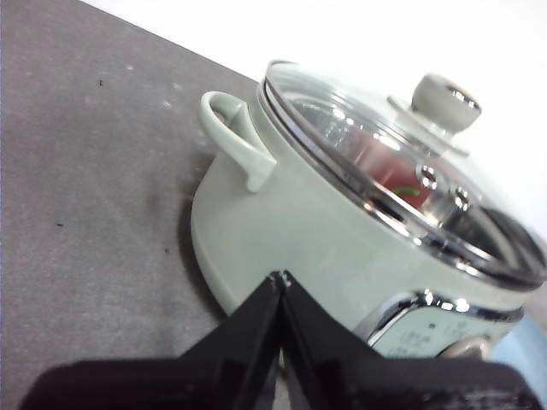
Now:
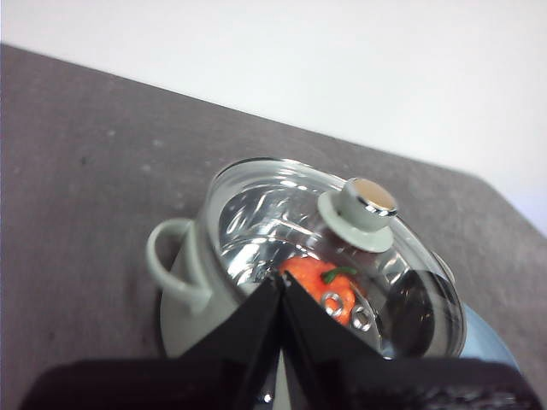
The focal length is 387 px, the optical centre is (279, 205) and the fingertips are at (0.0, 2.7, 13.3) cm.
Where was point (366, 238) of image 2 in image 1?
[445, 138]
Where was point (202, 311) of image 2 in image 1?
[263, 184]
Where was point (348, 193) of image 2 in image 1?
[431, 81]
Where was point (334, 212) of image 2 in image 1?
[409, 107]
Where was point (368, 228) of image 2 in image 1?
[451, 124]
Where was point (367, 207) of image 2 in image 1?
[455, 93]
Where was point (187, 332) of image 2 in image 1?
[237, 219]
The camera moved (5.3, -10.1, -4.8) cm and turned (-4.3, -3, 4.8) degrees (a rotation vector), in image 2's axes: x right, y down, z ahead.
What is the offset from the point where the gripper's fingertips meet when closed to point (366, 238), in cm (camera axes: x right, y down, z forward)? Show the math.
Same point in image 1: (445, 138)
Lens distortion: small
Without the rotation = (445, 138) rotated by (4.3, 3, -4.8) degrees = (465, 90)
Shift in y = 90 − 238 = -148 px
Pixels from centre = 90 − 205 = -115 px
Depth = (focal length × move down − pixels from centre × move ahead) ÷ shift = (387 × (-10.1) − (-115) × (-4.8)) ÷ (-148) = (-3908.7 − 552) ÷ (-148) = -4460.7 ÷ (-148) = 30.1 cm
Right of the camera = (x − centre x) × depth ÷ focal length = (366 − 279) × 30.1 ÷ 387 = 6.8 cm
Down from the camera = (y − centre y) × depth ÷ focal length = (238 − 205) × 30.1 ÷ 387 = 2.6 cm
Offset = (right, down, depth) − fingertips = (6.8, 2.6, 30.1) − (0.0, 2.7, 13.3) = (6.8, -0.1, 16.8) cm
Would the fingertips close on that exact spot? no
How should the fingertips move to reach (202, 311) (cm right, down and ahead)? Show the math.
Same point in image 1: (263, 184)
Lens distortion: small
Without the rotation = (263, 184) rotated by (4.3, 3, -4.8) degrees = (280, 155)
Shift in y = 155 − 311 = -156 px
Pixels from centre = 155 − 205 = -50 px
Depth = (focal length × move down − pixels from centre × move ahead) ÷ shift = (387 × (-10.1) − (-50) × (-4.8)) ÷ (-156) = (-3908.7 − 240) ÷ (-156) = -4148.7 ÷ (-156) = 26.6 cm
Right of the camera = (x − centre x) × depth ÷ focal length = (202 − 279) × 26.6 ÷ 387 = -5.3 cm
Down from the camera = (y − centre y) × depth ÷ focal length = (311 − 205) × 26.6 ÷ 387 = 7.3 cm
Offset = (right, down, depth) − fingertips = (-5.3, 7.3, 26.6) − (0.0, 2.7, 13.3) = (-5.3, 4.6, 13.3) cm
Would the fingertips close on that exact spot? no
